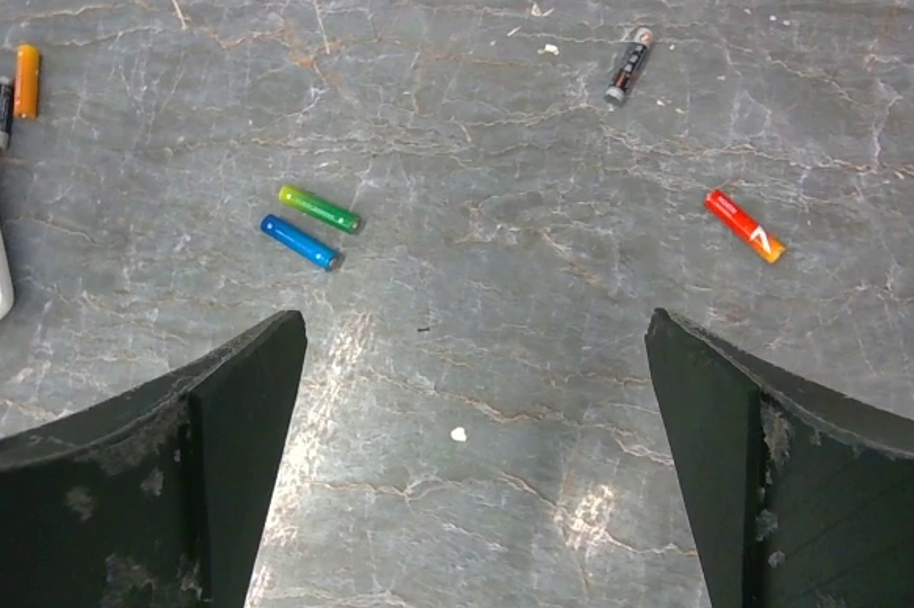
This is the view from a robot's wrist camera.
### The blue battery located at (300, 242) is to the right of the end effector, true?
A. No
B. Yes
A. No

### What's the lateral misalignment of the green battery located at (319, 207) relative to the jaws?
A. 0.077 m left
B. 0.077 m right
A. 0.077 m left

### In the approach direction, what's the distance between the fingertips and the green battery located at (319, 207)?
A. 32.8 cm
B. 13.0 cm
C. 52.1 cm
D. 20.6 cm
B. 13.0 cm

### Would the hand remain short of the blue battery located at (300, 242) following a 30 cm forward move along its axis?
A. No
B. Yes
A. No

